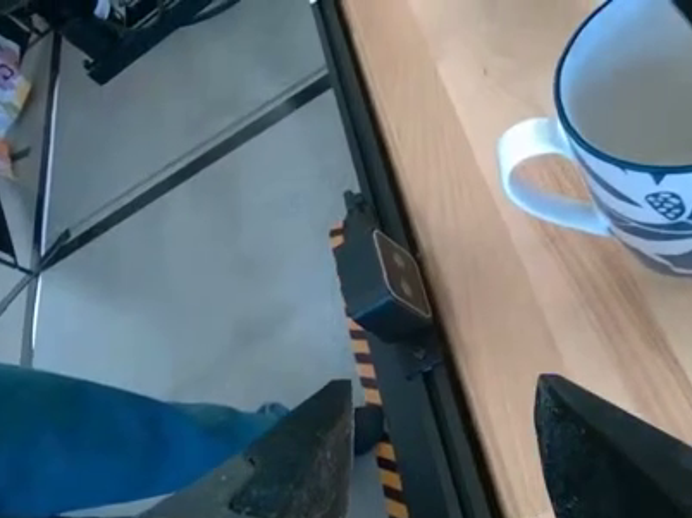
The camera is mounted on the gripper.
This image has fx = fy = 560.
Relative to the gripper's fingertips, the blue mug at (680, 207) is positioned eight centimetres to the right, two centimetres up and nine centimetres forward.
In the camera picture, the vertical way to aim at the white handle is up.
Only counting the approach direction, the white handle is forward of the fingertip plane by thirteen centimetres.
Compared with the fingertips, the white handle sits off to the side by four centimetres to the right.
